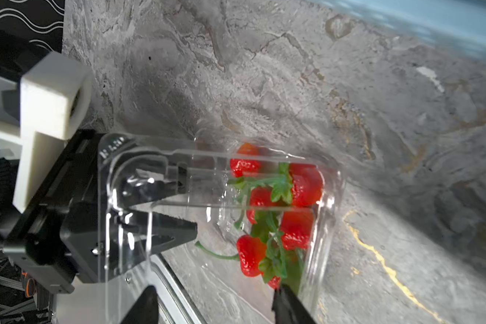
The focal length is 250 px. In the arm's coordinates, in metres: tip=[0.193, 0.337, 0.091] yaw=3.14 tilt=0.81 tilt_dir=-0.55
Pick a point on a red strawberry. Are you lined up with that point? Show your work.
Red strawberry: pixel (296, 222)
Where the gripper would land, going straight down: (298, 248)
Offset right in the picture ≈ -0.002 m
Offset up in the picture ≈ 0.013 m
Picture right, in the arm's axes = (cos(yaw), sin(yaw)) = (cos(3.14), sin(3.14)) = (-1.000, 0.002)
Picture up, in the arm's axes = (-sin(yaw), cos(yaw)) = (-0.002, -1.000)
Move = offset right · picture right + offset up · picture up = -0.002 · (-1.000, 0.002) + 0.013 · (-0.002, -1.000) = (0.002, -0.013) m
Target = tip + move = (0.193, 0.337) + (0.002, -0.013) = (0.195, 0.324) m
Length of the move = √(0.002² + (-0.013)²) = 0.013 m
Lined up (within 0.02 m)? 0.013 < 0.02, so yes
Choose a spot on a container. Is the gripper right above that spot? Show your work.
Container: pixel (225, 303)
Where the gripper would land, going straight down: (298, 248)
Offset right in the picture ≈ -0.074 m
Offset up in the picture ≈ -0.073 m
Picture right, in the arm's axes = (cos(yaw), sin(yaw)) = (cos(3.14), sin(3.14)) = (-1.000, 0.002)
Picture up, in the arm's axes = (-sin(yaw), cos(yaw)) = (-0.002, -1.000)
Move = offset right · picture right + offset up · picture up = -0.074 · (-1.000, 0.002) + (-0.073) · (-0.002, -1.000) = (0.074, 0.073) m
Target = tip + move = (0.193, 0.337) + (0.074, 0.073) = (0.267, 0.410) m
Length of the move = √(0.074² + 0.073²) = 0.104 m
Lined up (within 0.02 m)? 0.104 ≥ 0.02, so no
